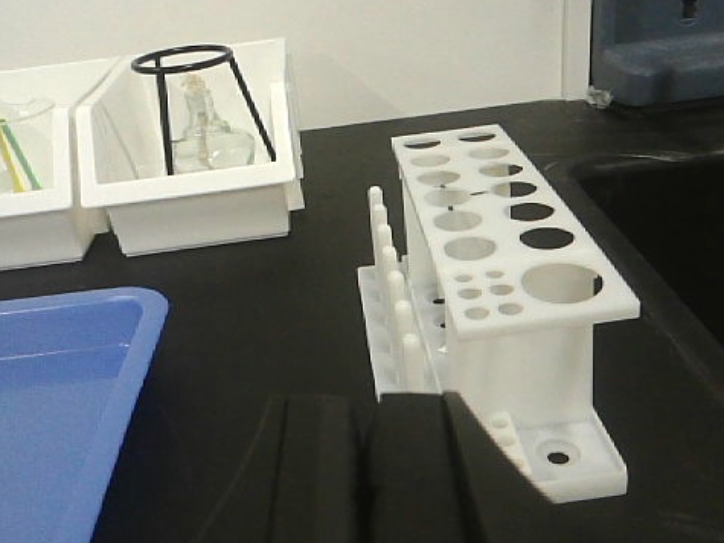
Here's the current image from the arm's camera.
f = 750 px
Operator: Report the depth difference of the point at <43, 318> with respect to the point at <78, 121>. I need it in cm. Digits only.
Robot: -8.9
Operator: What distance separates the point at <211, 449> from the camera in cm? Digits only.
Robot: 37.8
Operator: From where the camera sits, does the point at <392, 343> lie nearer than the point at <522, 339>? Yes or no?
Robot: No.
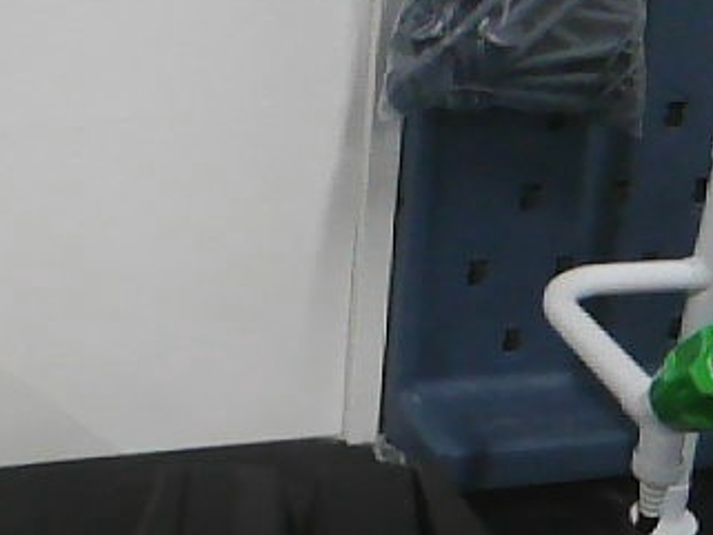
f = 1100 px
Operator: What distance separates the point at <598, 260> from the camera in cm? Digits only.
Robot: 83.7
